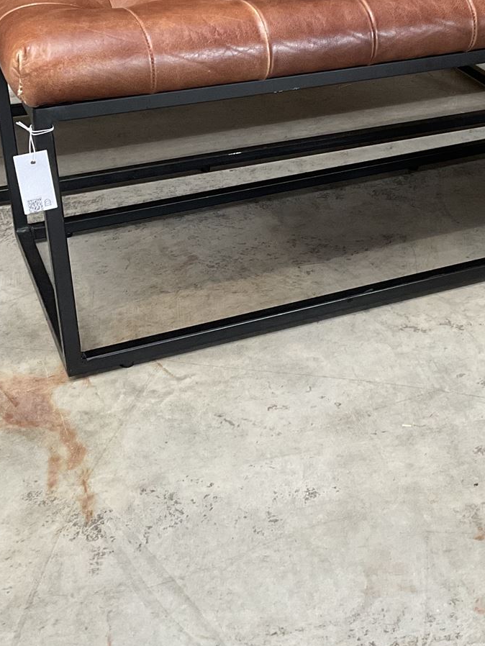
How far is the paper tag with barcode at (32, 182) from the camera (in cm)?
148.7
